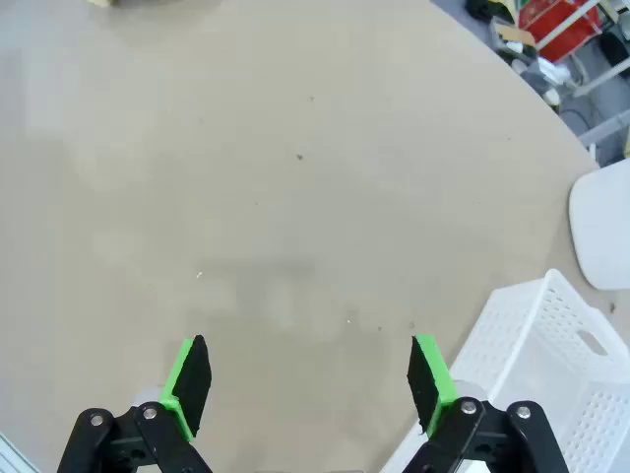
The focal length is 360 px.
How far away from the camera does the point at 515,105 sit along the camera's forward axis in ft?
1.041

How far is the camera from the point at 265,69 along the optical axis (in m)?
0.269

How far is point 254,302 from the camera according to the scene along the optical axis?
24.4cm

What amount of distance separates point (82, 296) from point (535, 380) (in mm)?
390

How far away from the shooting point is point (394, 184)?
27.6cm

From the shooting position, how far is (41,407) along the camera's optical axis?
0.656ft

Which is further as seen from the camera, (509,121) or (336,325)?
(509,121)

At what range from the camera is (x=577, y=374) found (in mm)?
288

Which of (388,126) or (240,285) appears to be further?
(388,126)

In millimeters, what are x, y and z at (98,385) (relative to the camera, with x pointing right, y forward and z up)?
(-158, 214, -103)

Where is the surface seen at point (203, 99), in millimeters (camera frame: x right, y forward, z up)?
(-88, 256, 114)

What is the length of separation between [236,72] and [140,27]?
110 mm

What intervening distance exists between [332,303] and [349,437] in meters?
0.105

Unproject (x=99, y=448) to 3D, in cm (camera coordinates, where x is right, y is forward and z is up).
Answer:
(-5.7, 7.1, -5.4)

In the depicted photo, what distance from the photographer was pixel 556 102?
1.413m

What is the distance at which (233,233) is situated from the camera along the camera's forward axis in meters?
0.248

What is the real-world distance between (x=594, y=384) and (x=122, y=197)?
0.483 meters

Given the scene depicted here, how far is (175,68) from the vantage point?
0.255 meters

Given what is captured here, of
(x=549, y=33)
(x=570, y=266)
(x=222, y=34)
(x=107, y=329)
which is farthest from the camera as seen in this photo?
(x=549, y=33)

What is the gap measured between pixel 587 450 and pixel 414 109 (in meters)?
0.376

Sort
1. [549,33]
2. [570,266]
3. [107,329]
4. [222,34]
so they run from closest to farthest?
[107,329] → [222,34] → [570,266] → [549,33]

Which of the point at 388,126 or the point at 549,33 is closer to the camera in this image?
the point at 388,126

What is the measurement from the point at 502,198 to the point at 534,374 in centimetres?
16.8
